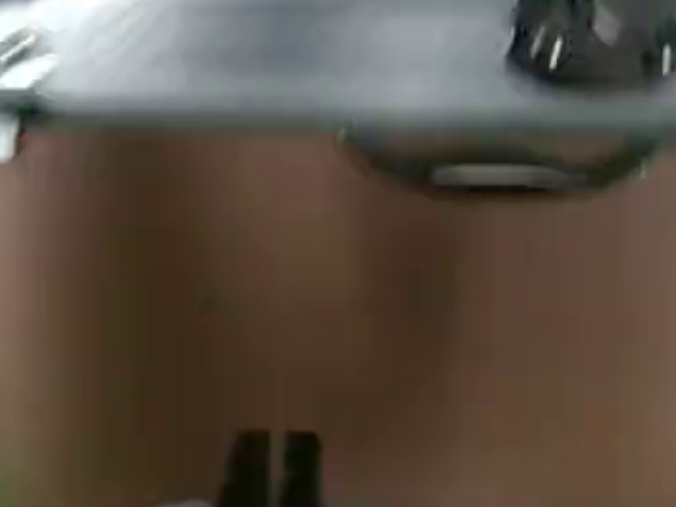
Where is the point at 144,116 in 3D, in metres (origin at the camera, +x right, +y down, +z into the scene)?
(-0.038, -0.027, 0.143)

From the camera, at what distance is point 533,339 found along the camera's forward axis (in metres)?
0.463

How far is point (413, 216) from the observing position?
43.3 cm

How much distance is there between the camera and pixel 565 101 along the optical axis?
0.141 metres

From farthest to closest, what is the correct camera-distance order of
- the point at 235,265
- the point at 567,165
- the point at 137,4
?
1. the point at 235,265
2. the point at 567,165
3. the point at 137,4

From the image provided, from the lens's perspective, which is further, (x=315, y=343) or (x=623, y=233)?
(x=315, y=343)

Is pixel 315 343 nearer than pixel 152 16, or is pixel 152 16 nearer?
pixel 152 16

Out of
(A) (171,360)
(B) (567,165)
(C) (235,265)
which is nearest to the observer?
(B) (567,165)

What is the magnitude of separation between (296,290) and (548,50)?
332 mm

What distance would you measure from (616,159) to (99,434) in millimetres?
382

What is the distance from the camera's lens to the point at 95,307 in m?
0.469

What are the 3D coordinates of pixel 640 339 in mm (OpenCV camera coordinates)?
(187, 53, 459)

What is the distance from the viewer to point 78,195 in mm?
437

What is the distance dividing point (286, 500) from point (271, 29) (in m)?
0.087

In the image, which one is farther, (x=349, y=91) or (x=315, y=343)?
(x=315, y=343)

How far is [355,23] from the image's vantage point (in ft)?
0.443

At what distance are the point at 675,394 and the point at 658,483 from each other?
72 millimetres

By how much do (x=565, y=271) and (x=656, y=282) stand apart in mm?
55

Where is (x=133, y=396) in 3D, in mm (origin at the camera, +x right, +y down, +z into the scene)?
(-139, 97, 497)

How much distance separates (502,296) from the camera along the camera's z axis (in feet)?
1.481

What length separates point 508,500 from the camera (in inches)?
20.35

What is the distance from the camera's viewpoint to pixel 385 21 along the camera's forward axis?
0.442ft

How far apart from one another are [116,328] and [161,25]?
36.9cm
